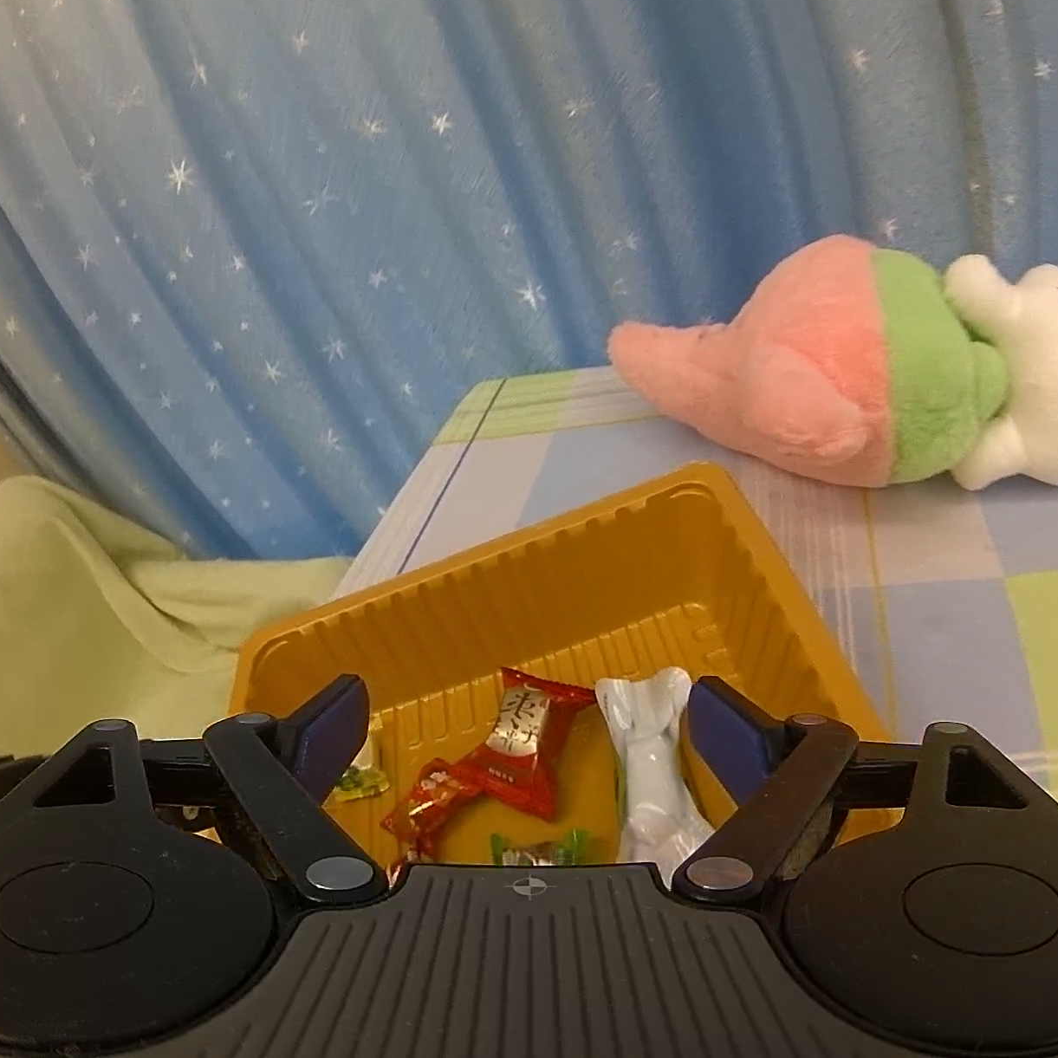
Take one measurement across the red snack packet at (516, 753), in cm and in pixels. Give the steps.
True size: about 5.8 cm
Endpoints: (500, 799), (544, 679)
Size in pixels = sqrt((544 - 500)^2 + (799 - 679)^2) = 128 px
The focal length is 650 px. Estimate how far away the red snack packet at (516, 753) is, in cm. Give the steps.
Distance = focal length * true size / size in pixels = 650 * 5.8 / 128 = 29.5 cm
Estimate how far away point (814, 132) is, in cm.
43.6
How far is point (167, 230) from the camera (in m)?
0.59
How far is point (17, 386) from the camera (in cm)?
88.1
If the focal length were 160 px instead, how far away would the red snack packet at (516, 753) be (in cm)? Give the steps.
Distance = focal length * true size / size in pixels = 160 * 5.8 / 128 = 7.2 cm
